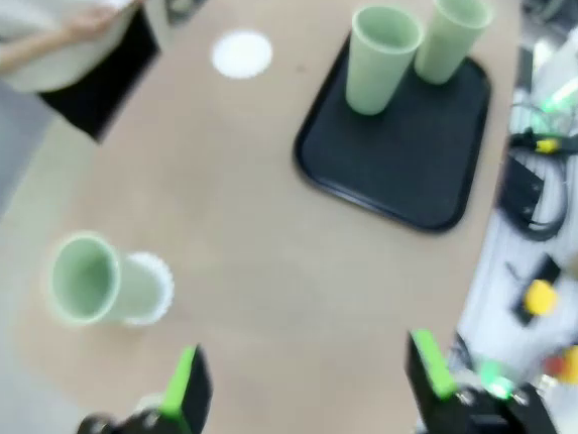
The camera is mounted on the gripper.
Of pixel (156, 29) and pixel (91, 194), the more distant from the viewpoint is pixel (156, 29).
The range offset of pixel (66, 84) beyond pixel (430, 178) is 0.110 m.
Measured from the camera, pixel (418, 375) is 0.113 m away.
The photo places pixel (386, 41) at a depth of 0.457 m.
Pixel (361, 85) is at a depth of 0.471 m.
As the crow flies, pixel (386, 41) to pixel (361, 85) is 0.075 m.
